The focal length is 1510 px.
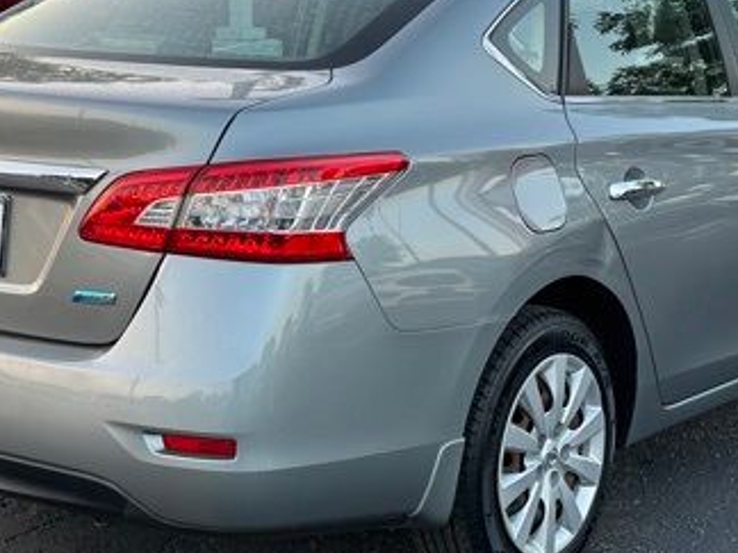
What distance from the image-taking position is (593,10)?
3.94m

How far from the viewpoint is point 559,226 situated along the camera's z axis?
3517mm

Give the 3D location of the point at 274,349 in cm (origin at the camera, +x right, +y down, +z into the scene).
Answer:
(-18, 14, 296)

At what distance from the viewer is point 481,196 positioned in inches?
131

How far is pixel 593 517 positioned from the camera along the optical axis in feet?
12.6

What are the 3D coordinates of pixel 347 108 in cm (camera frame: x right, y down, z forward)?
(-5, -36, 318)

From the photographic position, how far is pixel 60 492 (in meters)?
3.12

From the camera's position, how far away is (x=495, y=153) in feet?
11.1

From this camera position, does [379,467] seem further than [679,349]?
No

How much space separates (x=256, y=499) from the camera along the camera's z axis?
3.03 meters

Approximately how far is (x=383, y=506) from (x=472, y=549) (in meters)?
0.36

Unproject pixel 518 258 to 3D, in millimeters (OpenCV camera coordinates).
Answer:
(334, -41, 3389)

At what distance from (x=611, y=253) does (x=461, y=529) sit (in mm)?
780

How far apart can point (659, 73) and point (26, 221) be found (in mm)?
1838

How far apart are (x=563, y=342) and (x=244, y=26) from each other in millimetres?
1098

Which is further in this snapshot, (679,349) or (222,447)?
(679,349)

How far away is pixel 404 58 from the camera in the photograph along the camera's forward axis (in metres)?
3.39

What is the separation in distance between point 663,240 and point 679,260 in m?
0.11

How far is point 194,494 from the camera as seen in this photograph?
3.02 meters

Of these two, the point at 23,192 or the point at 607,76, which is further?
the point at 607,76

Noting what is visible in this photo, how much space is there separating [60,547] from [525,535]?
121 cm
